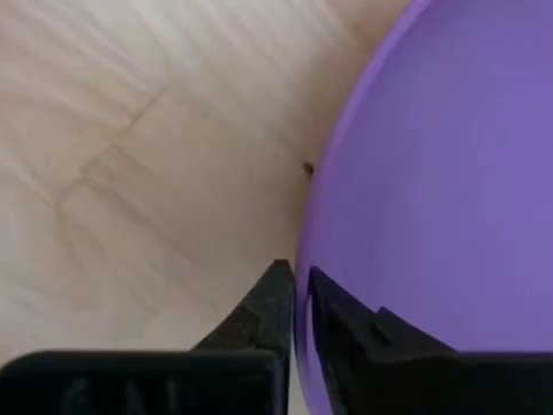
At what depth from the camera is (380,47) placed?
3.90 inches

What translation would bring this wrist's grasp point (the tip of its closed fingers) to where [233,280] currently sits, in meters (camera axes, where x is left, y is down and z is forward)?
(0.020, 0.005, 0.013)

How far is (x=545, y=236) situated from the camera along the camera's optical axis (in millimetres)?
137

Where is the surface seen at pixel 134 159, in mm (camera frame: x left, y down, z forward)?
(41, -14, 105)

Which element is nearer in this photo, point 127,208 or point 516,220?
point 127,208

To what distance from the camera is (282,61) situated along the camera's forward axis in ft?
0.34

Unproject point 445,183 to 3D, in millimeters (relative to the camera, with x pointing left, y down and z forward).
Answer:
(-52, -7, 117)

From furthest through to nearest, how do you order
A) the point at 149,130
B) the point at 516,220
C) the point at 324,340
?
1. the point at 516,220
2. the point at 149,130
3. the point at 324,340

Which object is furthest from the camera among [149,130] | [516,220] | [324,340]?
[516,220]

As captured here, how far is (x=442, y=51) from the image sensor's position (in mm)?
102

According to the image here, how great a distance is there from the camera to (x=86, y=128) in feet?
0.33

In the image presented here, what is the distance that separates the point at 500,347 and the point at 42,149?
0.17 metres

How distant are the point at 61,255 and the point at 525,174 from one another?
150 millimetres

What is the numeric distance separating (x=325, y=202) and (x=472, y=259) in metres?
0.06

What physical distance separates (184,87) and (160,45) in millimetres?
12

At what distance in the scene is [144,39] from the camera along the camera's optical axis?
95mm

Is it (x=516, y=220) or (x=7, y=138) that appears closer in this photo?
(x=7, y=138)

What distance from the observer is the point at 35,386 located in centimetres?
3.6

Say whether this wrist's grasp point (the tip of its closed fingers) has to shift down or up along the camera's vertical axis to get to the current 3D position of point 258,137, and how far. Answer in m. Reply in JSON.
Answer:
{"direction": "up", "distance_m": 0.039}

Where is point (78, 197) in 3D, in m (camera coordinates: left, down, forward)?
(0.057, -0.003, 0.105)

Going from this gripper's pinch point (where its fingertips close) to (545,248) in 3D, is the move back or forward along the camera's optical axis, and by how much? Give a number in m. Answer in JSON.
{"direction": "forward", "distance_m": 0.029}

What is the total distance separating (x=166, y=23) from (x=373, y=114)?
0.194ft

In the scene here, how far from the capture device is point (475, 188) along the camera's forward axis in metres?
0.12

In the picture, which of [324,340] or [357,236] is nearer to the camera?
[324,340]

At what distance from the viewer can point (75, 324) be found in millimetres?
117

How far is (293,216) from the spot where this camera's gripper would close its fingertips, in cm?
1.8

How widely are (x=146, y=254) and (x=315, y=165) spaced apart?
59 millimetres
